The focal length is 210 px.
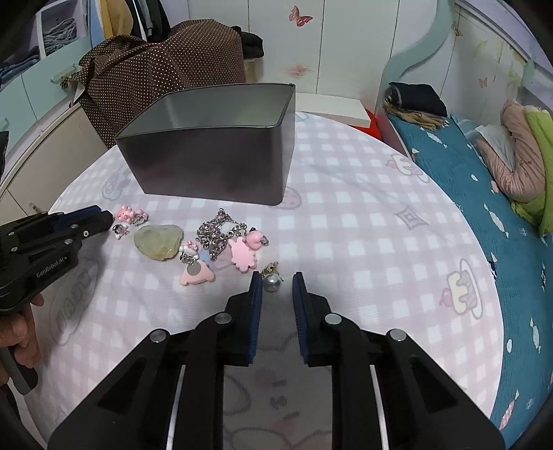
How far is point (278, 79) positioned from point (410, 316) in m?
1.300

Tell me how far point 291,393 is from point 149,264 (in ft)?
0.425

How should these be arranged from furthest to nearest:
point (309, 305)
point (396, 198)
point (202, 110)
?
point (202, 110), point (396, 198), point (309, 305)

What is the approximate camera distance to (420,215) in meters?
0.156

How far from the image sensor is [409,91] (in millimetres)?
754

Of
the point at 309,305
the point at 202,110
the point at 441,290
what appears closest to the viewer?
the point at 309,305

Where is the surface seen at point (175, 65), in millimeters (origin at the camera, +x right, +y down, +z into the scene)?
(-274, -434, 410)

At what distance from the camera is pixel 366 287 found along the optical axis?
4.90 inches

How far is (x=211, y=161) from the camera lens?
13.8 cm

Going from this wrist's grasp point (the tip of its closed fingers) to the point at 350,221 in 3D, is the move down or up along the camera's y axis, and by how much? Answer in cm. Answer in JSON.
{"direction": "up", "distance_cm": 3.9}

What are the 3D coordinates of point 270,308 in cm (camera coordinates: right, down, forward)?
(-0.3, 4.9, 12.0)

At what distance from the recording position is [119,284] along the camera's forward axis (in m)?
0.127

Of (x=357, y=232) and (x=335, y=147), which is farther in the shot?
(x=335, y=147)

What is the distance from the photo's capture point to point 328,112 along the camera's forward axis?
909mm

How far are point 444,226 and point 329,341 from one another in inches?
6.35

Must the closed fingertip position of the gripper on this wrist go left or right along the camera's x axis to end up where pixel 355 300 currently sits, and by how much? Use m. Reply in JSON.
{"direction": "right", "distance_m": 0.048}

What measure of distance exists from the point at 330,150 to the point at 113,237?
229 millimetres

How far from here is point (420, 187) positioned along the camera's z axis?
0.578 feet

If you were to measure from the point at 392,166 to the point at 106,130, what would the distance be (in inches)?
37.14

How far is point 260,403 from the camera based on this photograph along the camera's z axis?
8.6 cm

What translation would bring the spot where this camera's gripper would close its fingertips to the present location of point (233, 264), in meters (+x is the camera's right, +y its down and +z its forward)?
(-0.029, -0.011, 0.009)

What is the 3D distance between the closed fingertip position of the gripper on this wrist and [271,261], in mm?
17

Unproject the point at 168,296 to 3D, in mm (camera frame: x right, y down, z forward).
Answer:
(-72, 47, 124)

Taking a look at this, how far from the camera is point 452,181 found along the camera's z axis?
1.910 feet

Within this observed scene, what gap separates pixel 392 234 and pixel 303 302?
0.334ft

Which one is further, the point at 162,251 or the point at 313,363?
the point at 162,251
